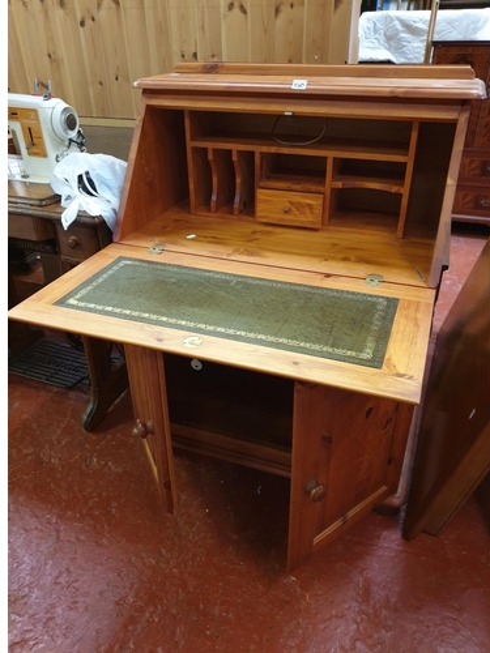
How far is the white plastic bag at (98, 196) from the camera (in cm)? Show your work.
Edges: (112, 155), (112, 231)
True size ≈ 23.6 cm
Apparent size = 231 - 155 = 76 px
Focal length ≈ 480 px
Depth = focal length × true size / apparent size = 480 × 23.6 / 76 = 149.1 cm
